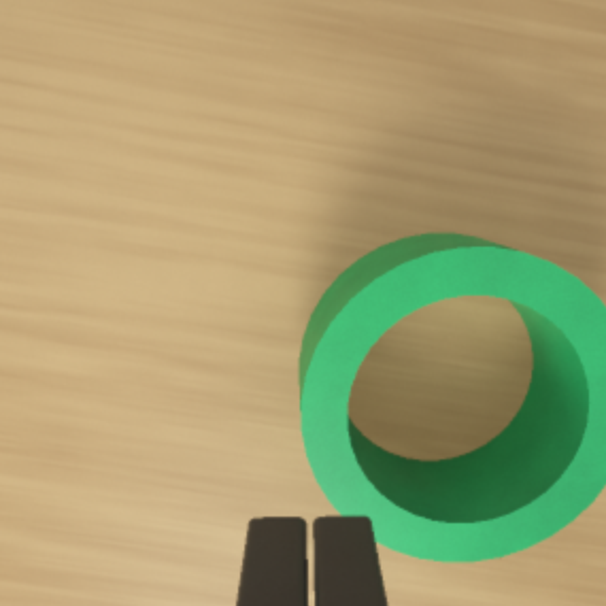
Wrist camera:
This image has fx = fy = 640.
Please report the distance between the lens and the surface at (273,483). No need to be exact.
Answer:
25 cm
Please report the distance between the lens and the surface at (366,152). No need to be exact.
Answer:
23 cm
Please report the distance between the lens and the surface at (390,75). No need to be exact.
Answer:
23 cm
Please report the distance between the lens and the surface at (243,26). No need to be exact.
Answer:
22 cm
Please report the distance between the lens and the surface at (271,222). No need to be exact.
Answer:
23 cm
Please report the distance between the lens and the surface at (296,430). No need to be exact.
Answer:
25 cm
